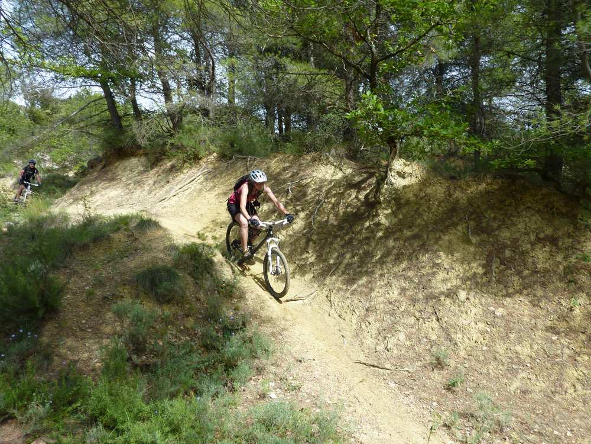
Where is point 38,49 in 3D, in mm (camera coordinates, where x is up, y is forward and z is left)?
(2397, 4961, 3573)

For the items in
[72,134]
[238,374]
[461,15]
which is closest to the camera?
[238,374]

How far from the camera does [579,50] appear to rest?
5.46 meters

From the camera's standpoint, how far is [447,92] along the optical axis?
23.9 ft

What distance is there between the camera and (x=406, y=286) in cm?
625

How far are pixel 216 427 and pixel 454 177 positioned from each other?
6.52 metres

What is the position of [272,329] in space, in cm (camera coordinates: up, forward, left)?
(-163, 543, 36)

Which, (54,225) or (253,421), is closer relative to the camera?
(253,421)

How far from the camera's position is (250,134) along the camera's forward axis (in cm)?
1205

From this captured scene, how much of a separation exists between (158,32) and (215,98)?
23.7ft

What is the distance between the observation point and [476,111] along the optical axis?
7480 mm

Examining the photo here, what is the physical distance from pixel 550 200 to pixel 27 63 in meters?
9.03

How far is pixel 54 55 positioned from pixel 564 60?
8.07 meters

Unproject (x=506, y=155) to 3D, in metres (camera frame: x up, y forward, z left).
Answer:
(1.14, 6.16, -3.64)

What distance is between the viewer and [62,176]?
17375 millimetres

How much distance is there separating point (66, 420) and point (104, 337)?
1.41m

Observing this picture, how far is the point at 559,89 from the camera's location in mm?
6367

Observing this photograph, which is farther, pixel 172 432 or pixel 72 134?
pixel 72 134

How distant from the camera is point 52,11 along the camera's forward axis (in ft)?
15.6

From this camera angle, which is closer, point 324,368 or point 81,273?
point 324,368

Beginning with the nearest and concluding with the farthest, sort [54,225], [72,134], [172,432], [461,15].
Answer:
[172,432], [461,15], [54,225], [72,134]

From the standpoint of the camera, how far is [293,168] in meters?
10.1

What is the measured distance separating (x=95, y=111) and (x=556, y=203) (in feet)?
61.6
